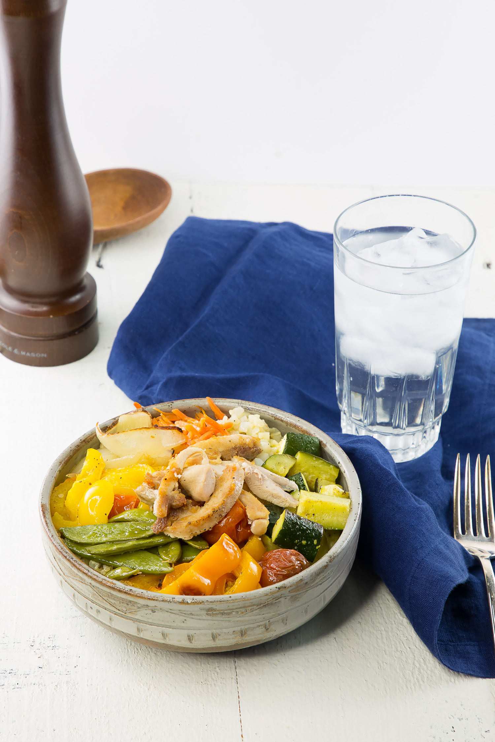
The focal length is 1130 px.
Operator: the depth at the ceramic bowl located at (205, 610)?
(1) 57 cm (2) 127 cm (3) 39 cm (4) 86 cm
Robot: 1
Operator: the depth at the drinking glass located at (398, 317)?
(1) 7 cm (2) 72 cm (3) 33 cm (4) 15 cm
Robot: 2
Operator: the depth at the orange bell pepper piece located at (207, 569)?
(1) 32 cm (2) 9 cm (3) 60 cm (4) 17 cm
Robot: 3
Operator: the depth at the roasted chicken slice located at (210, 507)?
(1) 622 cm (2) 134 cm (3) 62 cm (4) 289 cm
Robot: 3
Operator: the depth at the snow pea pod located at (126, 559)?
(1) 293 cm (2) 62 cm (3) 134 cm (4) 28 cm
Robot: 2
Operator: the depth at the spot at pixel (275, 296)?
(1) 175 cm (2) 24 cm (3) 90 cm (4) 46 cm
Robot: 3
